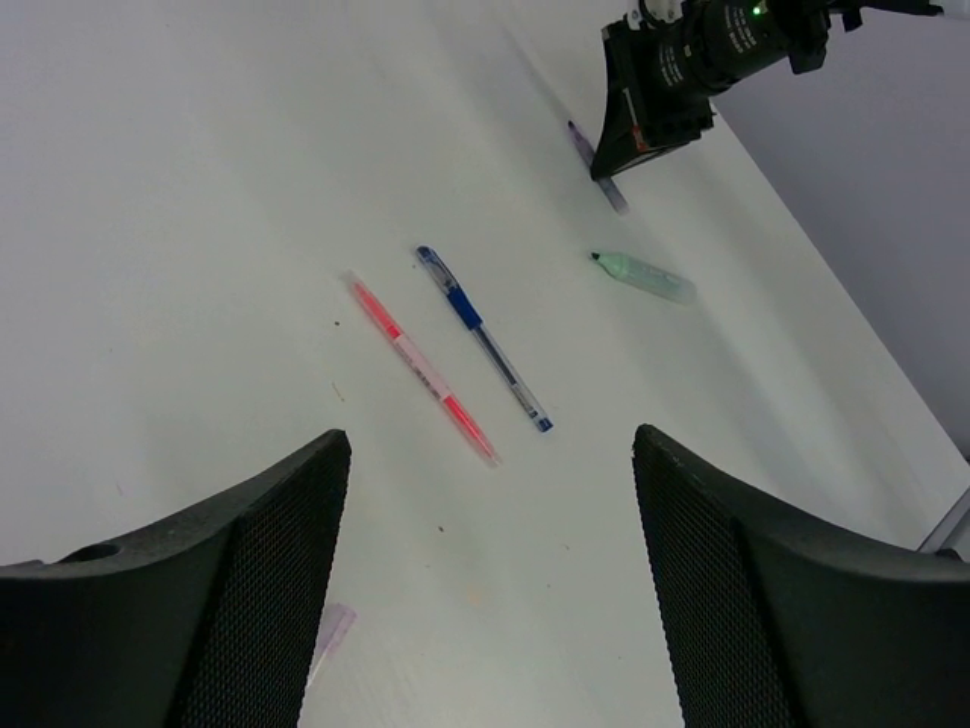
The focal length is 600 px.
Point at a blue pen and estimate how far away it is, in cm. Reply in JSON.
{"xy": [485, 337], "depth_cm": 40.3}
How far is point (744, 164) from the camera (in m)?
0.681
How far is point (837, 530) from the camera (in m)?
0.084
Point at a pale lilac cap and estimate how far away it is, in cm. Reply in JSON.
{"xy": [331, 630], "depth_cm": 28.7}
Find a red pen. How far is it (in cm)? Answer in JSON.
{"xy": [420, 366], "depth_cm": 36.8}
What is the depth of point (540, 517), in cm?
36.5
